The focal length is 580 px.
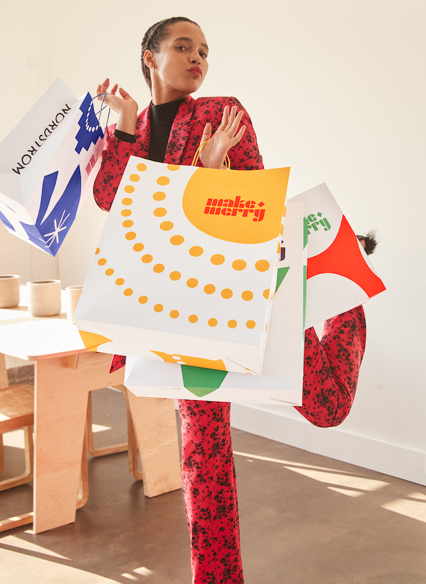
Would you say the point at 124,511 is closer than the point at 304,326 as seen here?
No

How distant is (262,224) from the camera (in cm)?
91

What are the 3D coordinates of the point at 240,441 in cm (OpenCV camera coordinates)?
(13, 71, 279)

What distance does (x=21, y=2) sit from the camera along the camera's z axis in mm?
3877

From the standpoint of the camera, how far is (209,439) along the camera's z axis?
132 cm

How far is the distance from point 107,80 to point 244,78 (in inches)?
68.5

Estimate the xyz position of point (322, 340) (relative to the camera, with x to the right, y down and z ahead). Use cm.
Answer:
(24, 11, 129)

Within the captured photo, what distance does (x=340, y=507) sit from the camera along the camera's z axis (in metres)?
2.10

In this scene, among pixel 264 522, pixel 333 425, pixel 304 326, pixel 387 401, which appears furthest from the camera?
pixel 387 401

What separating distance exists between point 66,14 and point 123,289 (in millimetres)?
3538

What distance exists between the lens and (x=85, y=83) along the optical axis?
3.81 metres

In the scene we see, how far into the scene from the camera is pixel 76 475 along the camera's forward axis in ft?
6.61

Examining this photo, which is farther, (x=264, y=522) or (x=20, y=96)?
(x=20, y=96)

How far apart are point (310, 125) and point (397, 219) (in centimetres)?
61

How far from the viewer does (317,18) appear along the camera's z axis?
2.50 m

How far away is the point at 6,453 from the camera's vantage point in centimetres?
265

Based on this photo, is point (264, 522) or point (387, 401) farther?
point (387, 401)

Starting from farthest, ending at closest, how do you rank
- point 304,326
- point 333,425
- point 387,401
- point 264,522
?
point 387,401, point 264,522, point 333,425, point 304,326

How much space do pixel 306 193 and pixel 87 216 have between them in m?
3.01

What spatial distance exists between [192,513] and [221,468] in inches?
4.7

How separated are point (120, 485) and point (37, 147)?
1606mm

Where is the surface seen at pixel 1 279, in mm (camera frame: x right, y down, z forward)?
(-850, -51, 2349)

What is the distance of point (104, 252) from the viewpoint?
942 mm
